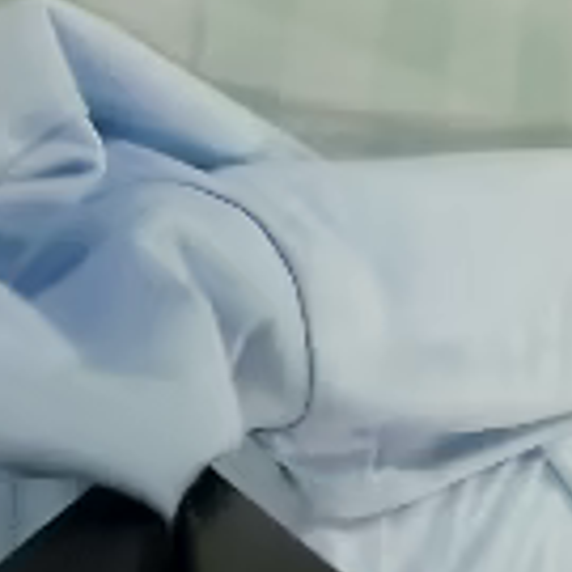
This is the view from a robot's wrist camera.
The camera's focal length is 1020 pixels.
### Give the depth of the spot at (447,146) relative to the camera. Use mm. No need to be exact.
381

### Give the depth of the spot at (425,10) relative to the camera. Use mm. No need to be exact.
370

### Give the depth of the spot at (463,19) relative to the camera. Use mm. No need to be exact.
385

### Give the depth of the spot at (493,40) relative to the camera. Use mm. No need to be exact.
399

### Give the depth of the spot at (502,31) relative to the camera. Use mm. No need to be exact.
402

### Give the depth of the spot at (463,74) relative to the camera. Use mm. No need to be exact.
386

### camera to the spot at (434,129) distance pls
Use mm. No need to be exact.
376

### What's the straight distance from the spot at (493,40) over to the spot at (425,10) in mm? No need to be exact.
41

